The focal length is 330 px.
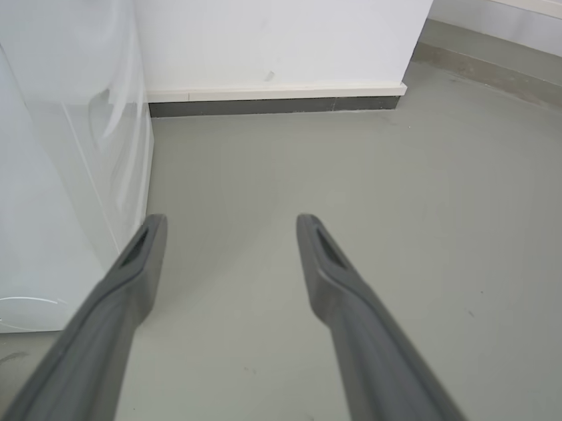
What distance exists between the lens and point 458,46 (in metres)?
1.23

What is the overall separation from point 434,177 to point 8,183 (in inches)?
31.89

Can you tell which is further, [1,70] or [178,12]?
[178,12]

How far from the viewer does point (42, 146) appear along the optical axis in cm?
20.9

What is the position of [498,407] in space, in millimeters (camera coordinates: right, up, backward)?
(295, -270, -492)

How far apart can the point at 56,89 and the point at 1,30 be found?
7.4cm

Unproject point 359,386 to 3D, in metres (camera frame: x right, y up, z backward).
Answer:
(0.016, -0.037, -0.073)

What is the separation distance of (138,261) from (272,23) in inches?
31.10

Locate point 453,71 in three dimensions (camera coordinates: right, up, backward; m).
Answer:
(0.581, 0.476, -1.213)

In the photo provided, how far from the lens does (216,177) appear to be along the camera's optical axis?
0.73 metres

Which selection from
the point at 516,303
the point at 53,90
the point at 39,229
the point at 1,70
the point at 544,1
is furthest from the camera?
the point at 544,1

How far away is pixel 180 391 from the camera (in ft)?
1.44

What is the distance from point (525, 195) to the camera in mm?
807

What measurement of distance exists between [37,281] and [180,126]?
0.60 meters

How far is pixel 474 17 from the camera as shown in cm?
131.1

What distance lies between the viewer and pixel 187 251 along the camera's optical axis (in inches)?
23.13

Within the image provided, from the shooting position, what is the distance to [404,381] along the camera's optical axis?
6.8cm

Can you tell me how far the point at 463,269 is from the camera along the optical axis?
2.117 feet

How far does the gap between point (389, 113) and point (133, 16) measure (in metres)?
0.71

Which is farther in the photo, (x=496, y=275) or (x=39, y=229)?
(x=496, y=275)

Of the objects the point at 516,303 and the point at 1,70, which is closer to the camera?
the point at 1,70

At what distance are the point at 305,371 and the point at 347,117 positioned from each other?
27.08 inches

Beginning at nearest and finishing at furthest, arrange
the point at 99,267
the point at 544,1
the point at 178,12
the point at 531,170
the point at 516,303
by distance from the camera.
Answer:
the point at 99,267, the point at 516,303, the point at 178,12, the point at 531,170, the point at 544,1
